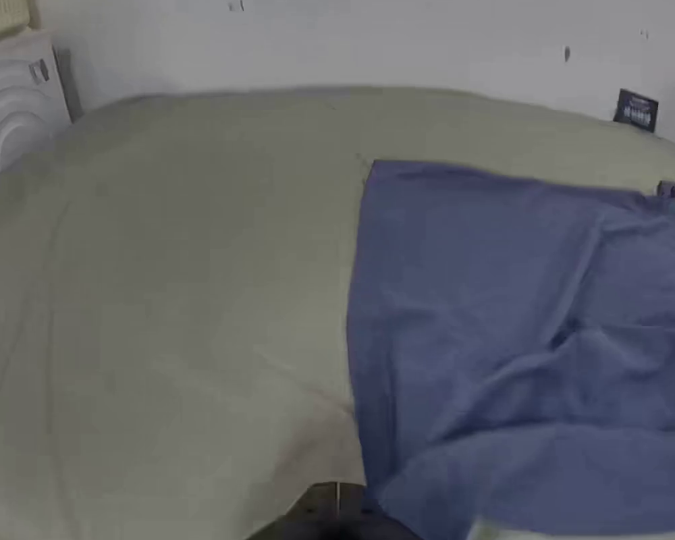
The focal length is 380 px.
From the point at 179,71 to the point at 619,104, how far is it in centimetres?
141.9

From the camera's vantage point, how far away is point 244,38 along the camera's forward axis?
3.326 ft

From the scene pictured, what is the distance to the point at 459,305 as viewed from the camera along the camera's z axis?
29.6 centimetres

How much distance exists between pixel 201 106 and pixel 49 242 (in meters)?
0.60

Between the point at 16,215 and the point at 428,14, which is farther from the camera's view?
the point at 428,14

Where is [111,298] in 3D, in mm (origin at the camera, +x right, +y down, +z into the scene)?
(-208, 20, 314)

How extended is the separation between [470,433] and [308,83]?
1.12 metres

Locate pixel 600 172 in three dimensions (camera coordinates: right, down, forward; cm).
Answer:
(45.7, -18.8, 56.4)

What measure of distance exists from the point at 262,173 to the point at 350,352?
0.32m

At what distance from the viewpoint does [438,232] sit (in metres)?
0.38

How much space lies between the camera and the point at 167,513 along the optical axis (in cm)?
17.8

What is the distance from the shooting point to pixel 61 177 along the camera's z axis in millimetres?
575

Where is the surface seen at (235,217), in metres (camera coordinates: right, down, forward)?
(-0.111, -0.059, 0.408)

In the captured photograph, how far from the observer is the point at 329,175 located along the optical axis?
1.590ft

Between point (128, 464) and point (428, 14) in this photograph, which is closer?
point (128, 464)

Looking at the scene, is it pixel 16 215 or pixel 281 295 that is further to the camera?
pixel 16 215

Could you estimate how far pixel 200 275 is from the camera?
33.4 centimetres

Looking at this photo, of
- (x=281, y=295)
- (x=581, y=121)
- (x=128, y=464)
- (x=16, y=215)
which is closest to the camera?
(x=128, y=464)

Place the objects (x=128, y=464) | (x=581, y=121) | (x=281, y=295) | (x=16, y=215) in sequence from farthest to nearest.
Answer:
(x=581, y=121) → (x=16, y=215) → (x=281, y=295) → (x=128, y=464)

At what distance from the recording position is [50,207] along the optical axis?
1.559 feet

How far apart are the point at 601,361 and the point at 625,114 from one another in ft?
4.05

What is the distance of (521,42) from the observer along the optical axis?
941mm

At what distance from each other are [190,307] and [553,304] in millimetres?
308
